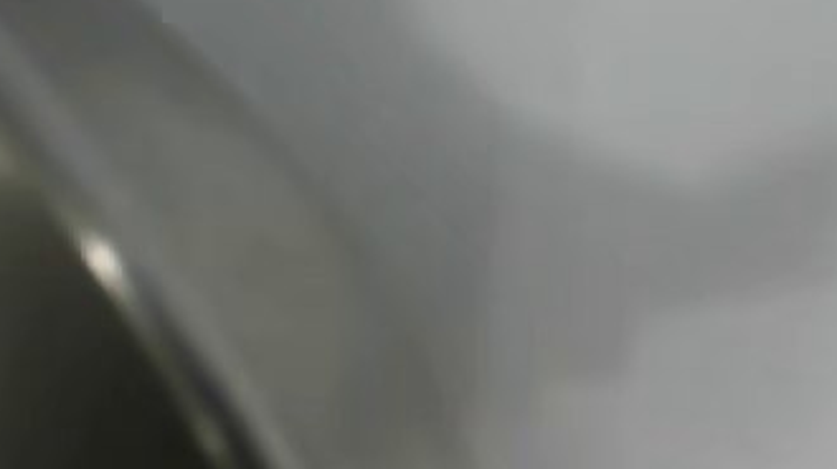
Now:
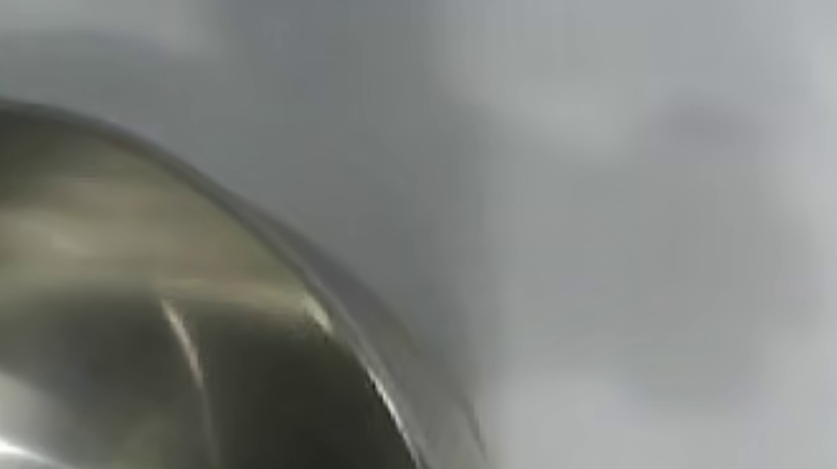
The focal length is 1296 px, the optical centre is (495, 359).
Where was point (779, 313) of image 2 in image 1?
out of view
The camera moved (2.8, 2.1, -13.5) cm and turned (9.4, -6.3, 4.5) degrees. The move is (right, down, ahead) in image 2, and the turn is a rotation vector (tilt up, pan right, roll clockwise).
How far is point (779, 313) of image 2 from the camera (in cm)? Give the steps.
In image 1: out of view, so can't triangulate
Estimated depth ≈ 17.5 cm
